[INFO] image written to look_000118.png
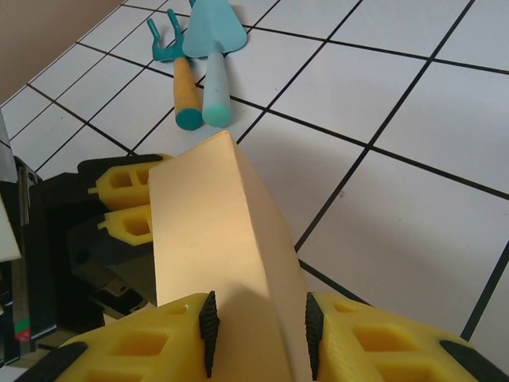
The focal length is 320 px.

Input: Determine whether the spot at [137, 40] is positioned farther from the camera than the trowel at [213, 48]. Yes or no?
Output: yes
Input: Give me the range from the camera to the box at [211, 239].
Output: 0.111 m
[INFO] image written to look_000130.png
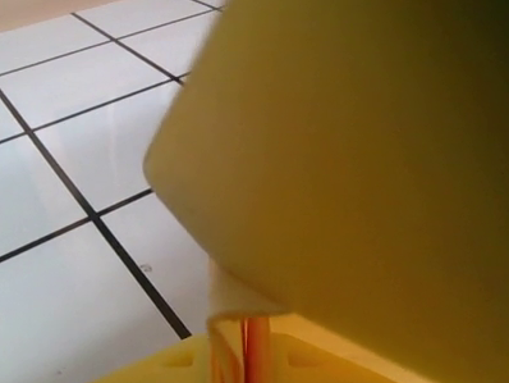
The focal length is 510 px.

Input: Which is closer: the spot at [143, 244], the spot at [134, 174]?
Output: the spot at [143, 244]
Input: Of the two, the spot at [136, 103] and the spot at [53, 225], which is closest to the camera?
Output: the spot at [53, 225]
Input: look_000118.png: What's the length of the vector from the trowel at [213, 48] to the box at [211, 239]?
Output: 0.293 m
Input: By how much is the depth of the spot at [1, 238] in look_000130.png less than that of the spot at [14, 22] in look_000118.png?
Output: 0.263 m
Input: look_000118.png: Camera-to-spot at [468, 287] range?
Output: 0.166 m
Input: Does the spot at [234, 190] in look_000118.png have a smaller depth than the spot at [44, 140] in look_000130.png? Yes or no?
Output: yes
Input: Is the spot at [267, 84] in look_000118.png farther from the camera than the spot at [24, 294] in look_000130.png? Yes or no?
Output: yes
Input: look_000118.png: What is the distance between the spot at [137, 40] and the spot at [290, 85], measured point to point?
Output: 0.271 m
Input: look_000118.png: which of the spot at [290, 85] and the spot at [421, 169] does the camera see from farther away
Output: the spot at [290, 85]
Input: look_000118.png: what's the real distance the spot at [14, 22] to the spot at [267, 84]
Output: 0.450 m
